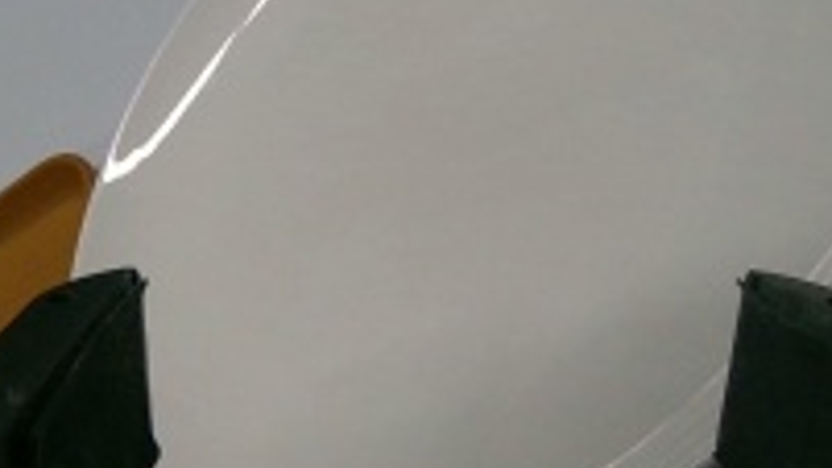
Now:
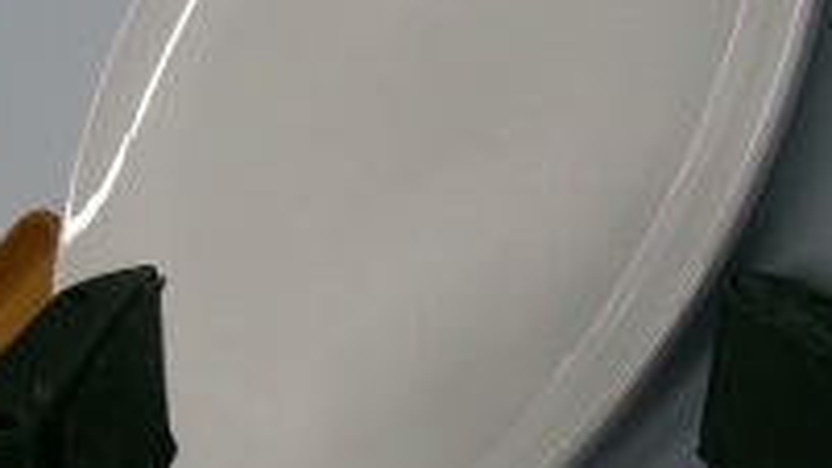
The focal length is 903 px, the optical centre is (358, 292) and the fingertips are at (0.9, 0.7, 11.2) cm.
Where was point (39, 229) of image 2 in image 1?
[67, 173]
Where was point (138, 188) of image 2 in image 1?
[185, 154]
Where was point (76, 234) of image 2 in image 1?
[115, 185]
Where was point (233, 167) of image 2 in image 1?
[291, 153]
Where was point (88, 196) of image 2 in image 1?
[134, 150]
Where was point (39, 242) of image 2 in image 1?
[65, 184]
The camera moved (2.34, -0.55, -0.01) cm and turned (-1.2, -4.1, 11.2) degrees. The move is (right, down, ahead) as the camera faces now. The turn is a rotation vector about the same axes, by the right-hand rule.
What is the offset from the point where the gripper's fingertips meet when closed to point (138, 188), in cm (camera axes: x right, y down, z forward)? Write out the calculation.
Match in image 1: (185, 154)
Lens distortion: small
Corrected for the turn = (185, 154) rotated by (1.2, 4.1, -11.2) degrees = (225, 166)
Disparity in x = 225 - 138 = 87 px
Pixels from centre = 225 - 358 = -133 px
Depth = (focal length * move right - pixels from centre * move ahead) / disparity = (903 * 2.34 - (-133) * (-0.01)) / 87 = (2113.02 - 1.33) / 87 = 2111.69 / 87 = 24.3 cm
Right of the camera = (x - centre x) * depth / focal length = (138 - 358) * 24.3 / 903 = -5.9 cm
Down from the camera = (y - centre y) * depth / focal length = (188 - 292) * 24.3 / 903 = -2.8 cm
From the fingertips = (right, down, depth) - fingertips = (-5.9, -2.8, 24.3) - (0.9, 0.7, 11.2) = (-6.8, -3.5, 13.1) cm
Would the fingertips close on that exact spot? no
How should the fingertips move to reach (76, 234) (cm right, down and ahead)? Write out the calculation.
Match in image 1: (115, 185)
Lens distortion: small
Corrected for the turn = (115, 185) rotated by (1.2, 4.1, -11.2) degrees = (165, 210)
Disparity in x = 165 - 76 = 89 px
Pixels from centre = 165 - 358 = -193 px
Depth = (focal length * move right - pixels from centre * move ahead) / disparity = (903 * 2.34 - (-193) * (-0.01)) / 89 = (2113.02 - 1.93) / 89 = 2111.09 / 89 = 23.7 cm
Right of the camera = (x - centre x) * depth / focal length = (76 - 358) * 23.7 / 903 = -7.4 cm
Down from the camera = (y - centre y) * depth / focal length = (234 - 292) * 23.7 / 903 = -1.5 cm
From the fingertips = (right, down, depth) - fingertips = (-7.4, -1.5, 23.7) - (0.9, 0.7, 11.2) = (-8.3, -2.2, 12.5) cm
Would the fingertips close on that exact spot? no
